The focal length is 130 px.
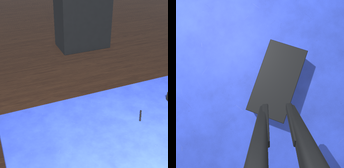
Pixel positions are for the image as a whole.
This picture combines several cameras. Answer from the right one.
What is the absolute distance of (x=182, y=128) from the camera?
0.246 m

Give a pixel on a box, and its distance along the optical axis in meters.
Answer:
(277, 79), 0.197 meters

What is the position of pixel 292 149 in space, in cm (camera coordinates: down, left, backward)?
(10.7, -5.3, -22.3)

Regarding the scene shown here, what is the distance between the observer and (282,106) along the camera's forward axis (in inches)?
7.65

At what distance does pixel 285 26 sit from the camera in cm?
23.6

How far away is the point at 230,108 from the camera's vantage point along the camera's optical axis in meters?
0.238

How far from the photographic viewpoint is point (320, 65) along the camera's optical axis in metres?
0.225

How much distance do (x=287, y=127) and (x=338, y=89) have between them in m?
0.105

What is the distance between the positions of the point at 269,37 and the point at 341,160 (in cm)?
23.5

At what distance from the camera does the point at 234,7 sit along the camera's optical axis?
9.79 inches

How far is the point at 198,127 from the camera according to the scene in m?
0.243

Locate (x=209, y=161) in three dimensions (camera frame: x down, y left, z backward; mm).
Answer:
(132, 86, -237)

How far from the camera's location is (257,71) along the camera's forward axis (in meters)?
0.237

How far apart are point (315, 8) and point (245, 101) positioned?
20.7cm
